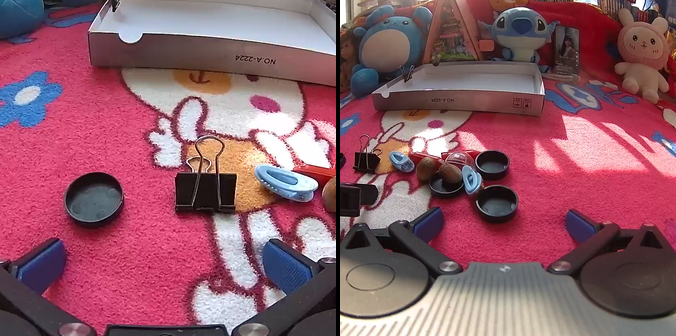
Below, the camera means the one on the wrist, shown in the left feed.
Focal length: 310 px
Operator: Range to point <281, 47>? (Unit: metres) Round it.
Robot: Point <281, 47> lies at roughly 0.24 metres from the camera.
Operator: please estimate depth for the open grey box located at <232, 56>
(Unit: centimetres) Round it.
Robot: The open grey box located at <232, 56> lies at roughly 25 centimetres from the camera.
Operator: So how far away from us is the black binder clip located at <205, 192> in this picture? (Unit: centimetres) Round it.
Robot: The black binder clip located at <205, 192> appears at a camera distance of 17 centimetres.
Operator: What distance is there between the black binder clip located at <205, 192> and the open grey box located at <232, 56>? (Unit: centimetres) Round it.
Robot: As the crow flies, the black binder clip located at <205, 192> to the open grey box located at <232, 56> is 15 centimetres.
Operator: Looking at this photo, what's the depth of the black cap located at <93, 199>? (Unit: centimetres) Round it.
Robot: From where the picture was taken, the black cap located at <93, 199> is about 17 centimetres away.
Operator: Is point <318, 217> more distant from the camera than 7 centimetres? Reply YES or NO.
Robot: YES
